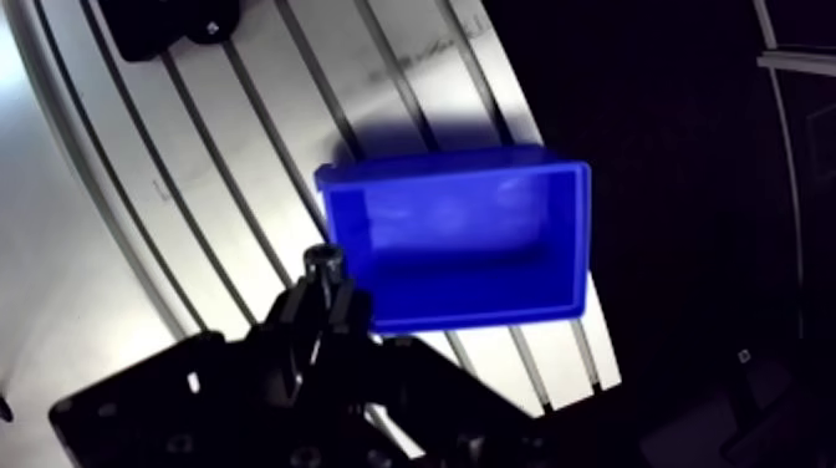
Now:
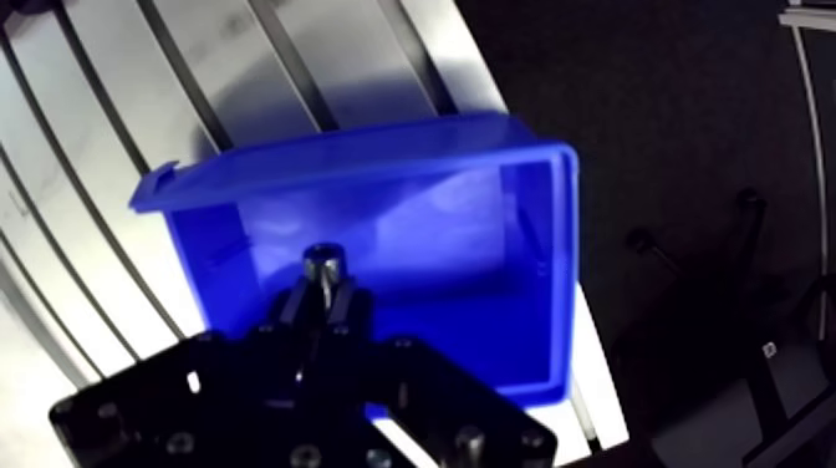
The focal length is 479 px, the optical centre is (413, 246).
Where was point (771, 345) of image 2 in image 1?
[746, 352]
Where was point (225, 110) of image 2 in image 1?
[362, 132]
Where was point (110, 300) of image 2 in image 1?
[238, 269]
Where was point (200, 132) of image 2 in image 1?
[341, 146]
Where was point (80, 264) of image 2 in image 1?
[215, 239]
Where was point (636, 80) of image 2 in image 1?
[626, 118]
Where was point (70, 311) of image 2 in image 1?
[194, 280]
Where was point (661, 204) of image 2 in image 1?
[647, 231]
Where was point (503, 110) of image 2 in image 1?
[541, 144]
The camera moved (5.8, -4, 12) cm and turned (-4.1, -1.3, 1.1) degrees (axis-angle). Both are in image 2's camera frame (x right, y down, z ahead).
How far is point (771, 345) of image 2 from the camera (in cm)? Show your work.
In image 1: (746, 352)
Lens distortion: too large to triangulate
Depth ≈ 79.0 cm
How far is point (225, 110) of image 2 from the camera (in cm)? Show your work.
In image 1: (362, 132)
Lens distortion: too large to triangulate
Depth ≈ 20.5 cm
